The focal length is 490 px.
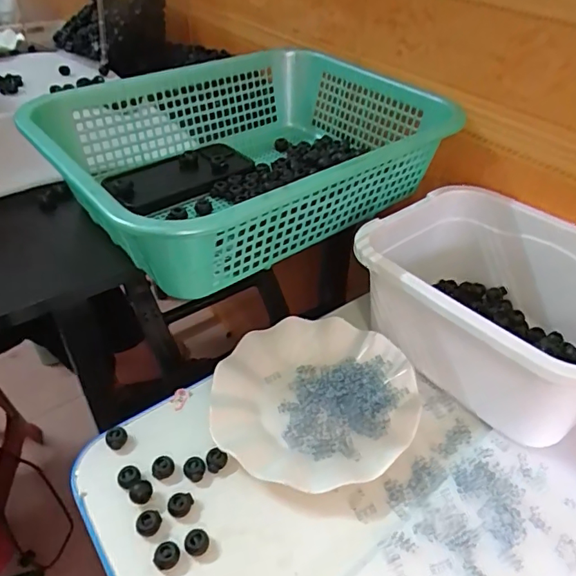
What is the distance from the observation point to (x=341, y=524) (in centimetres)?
38.5

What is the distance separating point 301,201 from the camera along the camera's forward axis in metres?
0.415

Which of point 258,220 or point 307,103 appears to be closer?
point 258,220

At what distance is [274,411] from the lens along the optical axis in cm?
45.4

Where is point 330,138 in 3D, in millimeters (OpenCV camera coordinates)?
(56, -197, 649)

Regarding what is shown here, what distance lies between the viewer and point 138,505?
15.22 inches

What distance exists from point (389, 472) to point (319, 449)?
0.061m

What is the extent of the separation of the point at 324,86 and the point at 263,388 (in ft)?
1.365

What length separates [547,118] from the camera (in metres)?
0.475

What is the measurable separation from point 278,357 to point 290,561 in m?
0.189

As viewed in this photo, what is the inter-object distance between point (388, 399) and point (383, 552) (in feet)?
0.422

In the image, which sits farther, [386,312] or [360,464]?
[386,312]

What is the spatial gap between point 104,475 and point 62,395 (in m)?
0.940

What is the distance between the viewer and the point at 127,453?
424mm

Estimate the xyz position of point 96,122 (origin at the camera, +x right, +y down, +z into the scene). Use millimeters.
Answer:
(-209, -182, 540)

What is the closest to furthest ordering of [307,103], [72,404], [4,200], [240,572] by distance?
[240,572] < [4,200] < [307,103] < [72,404]

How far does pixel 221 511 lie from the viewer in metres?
0.388

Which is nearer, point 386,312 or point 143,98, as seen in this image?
point 386,312

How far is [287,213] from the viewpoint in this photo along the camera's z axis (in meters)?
0.420

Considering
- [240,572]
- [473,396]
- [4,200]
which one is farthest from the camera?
[4,200]

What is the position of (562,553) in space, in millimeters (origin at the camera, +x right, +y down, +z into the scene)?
(202, 195, 360)

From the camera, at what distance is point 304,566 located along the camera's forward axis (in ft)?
1.182

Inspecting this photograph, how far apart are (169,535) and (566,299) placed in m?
0.432
